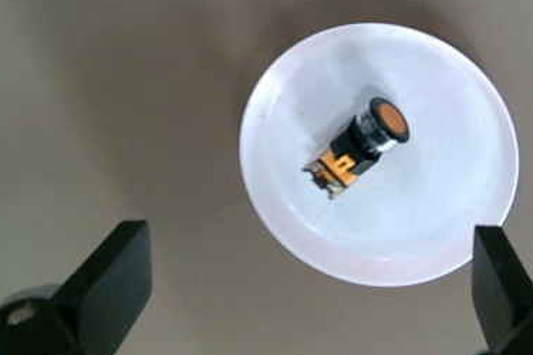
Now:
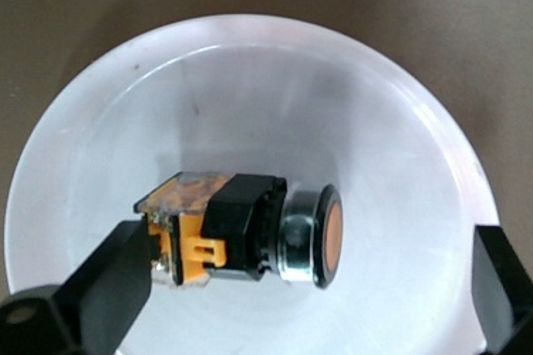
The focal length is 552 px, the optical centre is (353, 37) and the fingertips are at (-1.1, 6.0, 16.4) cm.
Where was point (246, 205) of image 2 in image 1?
[344, 133]
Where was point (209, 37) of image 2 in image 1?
[278, 77]
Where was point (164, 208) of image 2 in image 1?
[314, 161]
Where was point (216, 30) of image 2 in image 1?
[277, 71]
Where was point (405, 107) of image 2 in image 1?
[386, 37]
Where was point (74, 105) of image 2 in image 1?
[253, 151]
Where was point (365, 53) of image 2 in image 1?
[346, 28]
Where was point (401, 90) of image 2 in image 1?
[376, 31]
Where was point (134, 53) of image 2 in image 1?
[254, 109]
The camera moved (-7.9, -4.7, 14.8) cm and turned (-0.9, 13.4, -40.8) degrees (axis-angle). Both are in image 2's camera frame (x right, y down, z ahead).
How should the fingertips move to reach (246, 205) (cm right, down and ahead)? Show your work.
Same point in image 1: (344, 133)
Lens distortion: small
Without the rotation = (344, 133) rotated by (0.9, -13.4, 40.8) degrees = (162, 53)
Parallax in y = 53 - 205 = -152 px
Pixels from centre = 53 - 37 = 16 px
Depth = (focal length × move down - pixels from centre × move ahead) / parallax = (552 × (-4.7) - 16 × 14.8) / (-152) = (-2594.4 - 236.8) / (-152) = -2831.2 / (-152) = 18.6 cm
Right of the camera = (x - centre x) × depth / focal length = (246 - 353) × 18.6 / 552 = -3.6 cm
Down from the camera = (y - centre y) × depth / focal length = (205 - 37) × 18.6 / 552 = 5.7 cm
Offset = (right, down, depth) - fingertips = (-3.6, 5.7, 18.6) - (-1.1, 6.0, 16.4) = (-2.5, -0.3, 2.2) cm
If I closed now, would that point be between the fingertips? no
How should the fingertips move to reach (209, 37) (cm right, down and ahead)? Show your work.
Same point in image 1: (278, 77)
Lens distortion: small
Without the rotation = (278, 77) rotated by (0.9, -13.4, 40.8) degrees = (145, -37)
Parallax in y = -37 - 37 = -74 px
Pixels from centre = -37 - 37 = -74 px
Depth = (focal length × move down - pixels from centre × move ahead) / parallax = (552 × (-4.7) - (-74) × 14.8) / (-74) = (-2594.4 - (-1095.2)) / (-74) = -1499.2 / (-74) = 20.3 cm
Right of the camera = (x - centre x) × depth / focal length = (209 - 353) × 20.3 / 552 = -5.3 cm
Down from the camera = (y - centre y) × depth / focal length = (37 - 37) × 20.3 / 552 = 0.0 cm
Offset = (right, down, depth) - fingertips = (-5.3, 0.0, 20.3) - (-1.1, 6.0, 16.4) = (-4.2, -6.0, 3.9) cm
If I closed now, would that point be between the fingertips? no
